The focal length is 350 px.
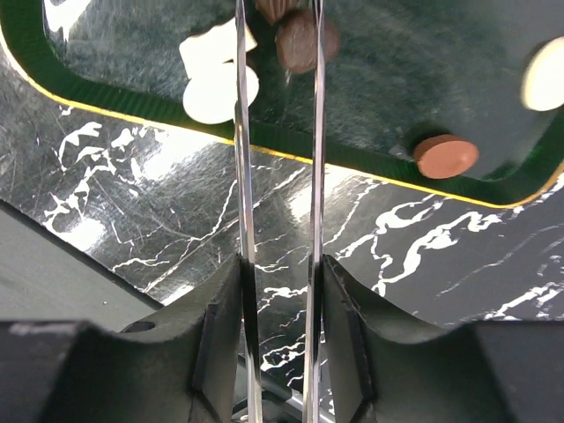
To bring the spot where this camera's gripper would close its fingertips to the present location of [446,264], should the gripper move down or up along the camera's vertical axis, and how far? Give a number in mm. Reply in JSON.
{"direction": "down", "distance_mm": 21}

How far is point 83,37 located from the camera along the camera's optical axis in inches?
6.82

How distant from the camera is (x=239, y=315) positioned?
128mm

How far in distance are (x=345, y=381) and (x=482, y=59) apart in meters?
0.197

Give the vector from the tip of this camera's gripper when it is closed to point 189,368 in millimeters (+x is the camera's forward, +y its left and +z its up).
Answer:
(-86, 16, -9)

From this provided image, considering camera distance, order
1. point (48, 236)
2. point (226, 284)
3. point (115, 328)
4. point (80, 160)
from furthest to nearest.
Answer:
point (115, 328), point (48, 236), point (80, 160), point (226, 284)

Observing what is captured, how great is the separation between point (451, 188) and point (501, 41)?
0.087 metres

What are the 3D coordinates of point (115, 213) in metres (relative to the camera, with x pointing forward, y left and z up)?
(0.230, 0.114, 0.001)

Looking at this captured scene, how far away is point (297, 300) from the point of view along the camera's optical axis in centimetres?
28.7

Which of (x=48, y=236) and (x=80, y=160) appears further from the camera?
(x=48, y=236)

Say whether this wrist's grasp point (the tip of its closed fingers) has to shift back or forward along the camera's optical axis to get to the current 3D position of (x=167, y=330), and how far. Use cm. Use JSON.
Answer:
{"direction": "back", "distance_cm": 8.0}

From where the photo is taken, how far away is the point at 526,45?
194mm

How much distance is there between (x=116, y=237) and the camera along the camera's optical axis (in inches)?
9.44

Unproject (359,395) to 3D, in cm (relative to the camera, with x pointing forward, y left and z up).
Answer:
(7.0, -1.5, -3.7)

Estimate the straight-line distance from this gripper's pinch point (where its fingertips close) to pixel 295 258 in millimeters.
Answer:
115

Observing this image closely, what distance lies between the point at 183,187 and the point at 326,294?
0.458 feet

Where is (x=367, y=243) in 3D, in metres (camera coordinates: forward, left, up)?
(0.262, -0.062, -0.021)

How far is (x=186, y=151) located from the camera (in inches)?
8.36

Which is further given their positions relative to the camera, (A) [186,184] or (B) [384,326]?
(A) [186,184]

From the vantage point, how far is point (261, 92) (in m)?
0.195

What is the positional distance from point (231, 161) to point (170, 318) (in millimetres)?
150

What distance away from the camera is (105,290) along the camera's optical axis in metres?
0.260

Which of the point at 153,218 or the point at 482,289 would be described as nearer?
the point at 153,218

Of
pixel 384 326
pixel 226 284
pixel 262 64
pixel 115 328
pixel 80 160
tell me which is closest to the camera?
pixel 384 326

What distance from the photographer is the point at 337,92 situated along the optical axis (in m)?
0.198

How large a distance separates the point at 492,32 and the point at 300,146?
0.122 meters

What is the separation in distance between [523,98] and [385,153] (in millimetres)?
88
